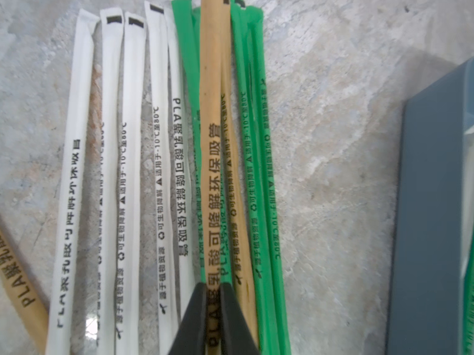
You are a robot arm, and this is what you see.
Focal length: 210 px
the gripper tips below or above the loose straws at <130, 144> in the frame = below
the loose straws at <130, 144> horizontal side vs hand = left
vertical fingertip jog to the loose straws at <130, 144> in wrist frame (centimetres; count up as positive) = 4.5
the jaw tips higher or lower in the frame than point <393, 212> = lower
